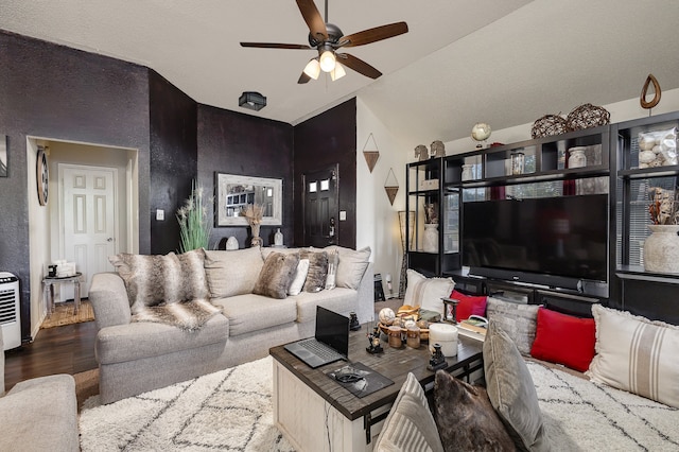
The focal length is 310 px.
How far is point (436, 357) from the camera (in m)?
1.54
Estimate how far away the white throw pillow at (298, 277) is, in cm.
310.7
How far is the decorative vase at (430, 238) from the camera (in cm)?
389.3
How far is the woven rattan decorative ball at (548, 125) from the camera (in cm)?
295.5
